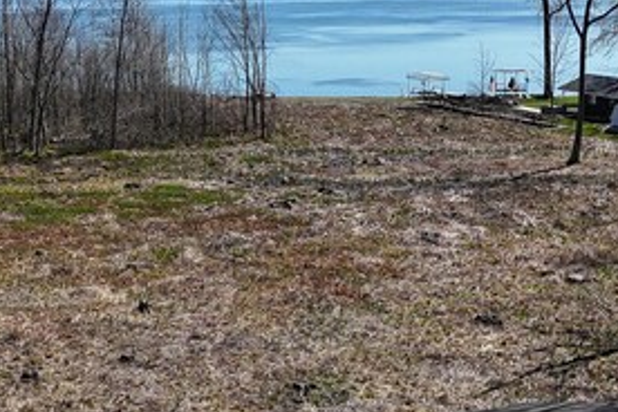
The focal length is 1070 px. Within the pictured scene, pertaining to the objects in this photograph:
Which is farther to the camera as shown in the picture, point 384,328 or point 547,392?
point 384,328

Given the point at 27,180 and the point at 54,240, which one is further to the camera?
the point at 27,180

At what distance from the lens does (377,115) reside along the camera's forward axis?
53.6 m

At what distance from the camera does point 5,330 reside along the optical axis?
21.3 metres

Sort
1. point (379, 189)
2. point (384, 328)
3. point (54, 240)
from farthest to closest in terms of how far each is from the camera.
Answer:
point (379, 189) → point (54, 240) → point (384, 328)

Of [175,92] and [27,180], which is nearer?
[27,180]

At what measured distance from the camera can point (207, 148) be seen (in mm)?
43603

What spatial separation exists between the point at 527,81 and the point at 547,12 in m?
4.85

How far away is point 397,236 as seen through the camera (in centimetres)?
2882

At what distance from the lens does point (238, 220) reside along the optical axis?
30.4m

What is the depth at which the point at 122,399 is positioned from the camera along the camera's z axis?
1800cm

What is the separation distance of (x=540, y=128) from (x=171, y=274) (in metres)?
27.3

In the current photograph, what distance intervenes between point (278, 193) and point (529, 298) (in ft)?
40.7

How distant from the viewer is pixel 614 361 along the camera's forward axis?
1969 centimetres

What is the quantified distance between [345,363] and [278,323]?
8.62 feet

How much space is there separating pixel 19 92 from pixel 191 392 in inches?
1343

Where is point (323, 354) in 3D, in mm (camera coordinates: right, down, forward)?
(275, 2803, 20156)

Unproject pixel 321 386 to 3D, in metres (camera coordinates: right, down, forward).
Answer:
(0.21, 3.13, 18.58)

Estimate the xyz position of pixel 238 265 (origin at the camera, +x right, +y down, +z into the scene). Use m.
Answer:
(-1.72, 1.44, 26.05)

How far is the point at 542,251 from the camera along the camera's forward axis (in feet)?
89.5

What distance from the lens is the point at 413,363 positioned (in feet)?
64.6

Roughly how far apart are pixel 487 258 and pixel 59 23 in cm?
2921

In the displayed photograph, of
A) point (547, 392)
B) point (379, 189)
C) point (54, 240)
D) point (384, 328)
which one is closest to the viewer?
point (547, 392)
